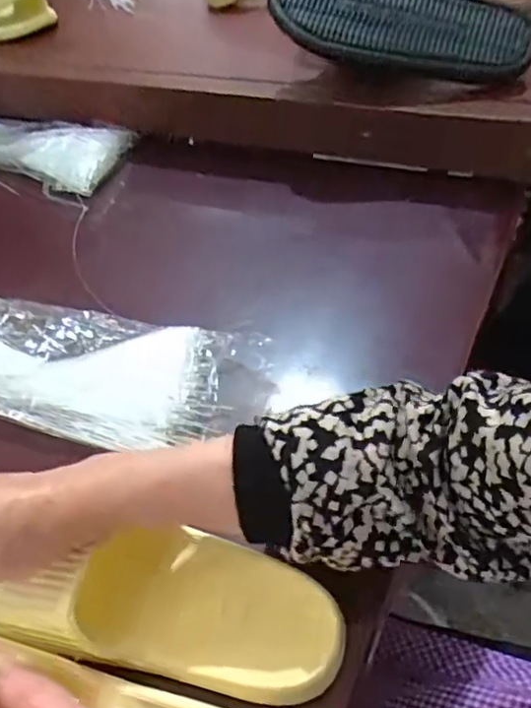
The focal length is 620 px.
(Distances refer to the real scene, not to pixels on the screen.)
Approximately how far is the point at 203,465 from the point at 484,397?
0.160 metres

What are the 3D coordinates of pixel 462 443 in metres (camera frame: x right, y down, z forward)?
(0.104, 0.049, 0.334)

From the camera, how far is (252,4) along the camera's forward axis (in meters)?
0.877

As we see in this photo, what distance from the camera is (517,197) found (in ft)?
2.390

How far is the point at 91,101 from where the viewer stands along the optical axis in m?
0.899

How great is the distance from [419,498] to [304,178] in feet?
1.612

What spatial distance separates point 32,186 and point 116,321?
0.329m

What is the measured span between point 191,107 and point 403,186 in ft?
0.923

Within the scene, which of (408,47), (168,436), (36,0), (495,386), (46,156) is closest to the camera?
(495,386)

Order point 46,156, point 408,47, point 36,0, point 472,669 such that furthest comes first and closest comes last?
point 36,0 > point 46,156 > point 408,47 > point 472,669

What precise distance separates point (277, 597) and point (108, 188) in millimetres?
607

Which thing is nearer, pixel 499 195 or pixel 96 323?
pixel 96 323

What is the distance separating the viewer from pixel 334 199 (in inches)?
30.13

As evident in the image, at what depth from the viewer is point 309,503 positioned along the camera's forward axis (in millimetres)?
344

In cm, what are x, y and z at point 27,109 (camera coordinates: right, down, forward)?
(-35.9, -36.3, 95.5)

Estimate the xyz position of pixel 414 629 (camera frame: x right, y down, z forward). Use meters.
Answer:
(0.150, 0.279, 0.615)

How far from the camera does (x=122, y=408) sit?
51.3cm

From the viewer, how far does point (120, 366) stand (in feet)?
1.797

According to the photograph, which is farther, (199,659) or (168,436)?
(168,436)

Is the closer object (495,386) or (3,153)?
(495,386)

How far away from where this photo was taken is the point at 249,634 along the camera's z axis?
372mm

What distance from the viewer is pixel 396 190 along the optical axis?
74.6 centimetres

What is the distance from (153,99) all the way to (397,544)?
665 mm
